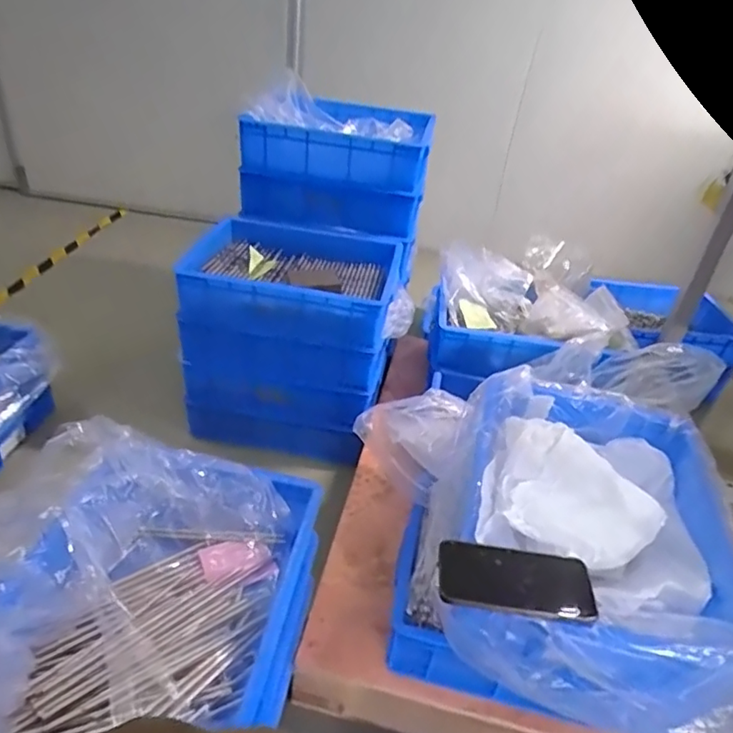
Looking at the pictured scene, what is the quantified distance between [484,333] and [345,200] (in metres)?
0.403

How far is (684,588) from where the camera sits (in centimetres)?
64.5

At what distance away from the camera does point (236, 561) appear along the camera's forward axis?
29.98 inches

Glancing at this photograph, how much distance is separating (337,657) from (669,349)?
2.631 ft

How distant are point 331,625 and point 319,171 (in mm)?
849

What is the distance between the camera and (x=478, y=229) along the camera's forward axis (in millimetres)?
1978

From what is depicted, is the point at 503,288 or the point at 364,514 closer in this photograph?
the point at 364,514

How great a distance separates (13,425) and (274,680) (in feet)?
2.478

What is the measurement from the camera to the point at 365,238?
1231mm

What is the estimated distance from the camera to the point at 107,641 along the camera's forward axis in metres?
0.664

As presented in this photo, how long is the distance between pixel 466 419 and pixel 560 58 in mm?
1351

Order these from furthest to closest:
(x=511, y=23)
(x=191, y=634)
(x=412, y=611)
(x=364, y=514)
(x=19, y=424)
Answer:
1. (x=511, y=23)
2. (x=19, y=424)
3. (x=364, y=514)
4. (x=412, y=611)
5. (x=191, y=634)

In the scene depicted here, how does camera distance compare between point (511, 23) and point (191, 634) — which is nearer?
point (191, 634)

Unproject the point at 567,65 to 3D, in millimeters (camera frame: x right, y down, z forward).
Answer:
(604, -904, 1718)

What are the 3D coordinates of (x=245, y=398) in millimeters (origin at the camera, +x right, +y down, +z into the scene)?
(-251, 66, 1184)

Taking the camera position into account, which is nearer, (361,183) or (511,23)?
(361,183)

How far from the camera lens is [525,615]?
58.3 cm

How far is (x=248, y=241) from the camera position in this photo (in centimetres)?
122.4

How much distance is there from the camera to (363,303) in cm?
103.4

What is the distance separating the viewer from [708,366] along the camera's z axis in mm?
1048

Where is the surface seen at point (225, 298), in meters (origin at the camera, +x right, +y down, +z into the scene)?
(-0.263, -0.127, 1.066)

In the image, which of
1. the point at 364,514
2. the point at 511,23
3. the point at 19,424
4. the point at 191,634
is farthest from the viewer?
the point at 511,23

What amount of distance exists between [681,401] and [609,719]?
0.669 meters
